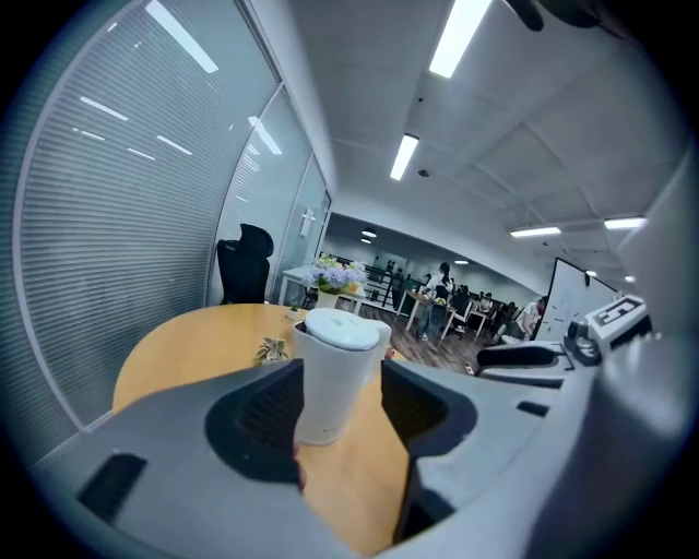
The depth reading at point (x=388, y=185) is 3.67 m.
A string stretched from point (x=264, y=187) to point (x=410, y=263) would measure 4.44 m.
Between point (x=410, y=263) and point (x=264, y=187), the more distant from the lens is point (x=410, y=263).
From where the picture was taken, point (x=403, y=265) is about 4.86 m away.
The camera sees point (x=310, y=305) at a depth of 3.02 m.
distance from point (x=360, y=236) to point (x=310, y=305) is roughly 2.74 m
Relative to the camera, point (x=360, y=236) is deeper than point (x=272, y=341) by 4.37 m.
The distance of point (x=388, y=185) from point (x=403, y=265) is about 2.36 m.
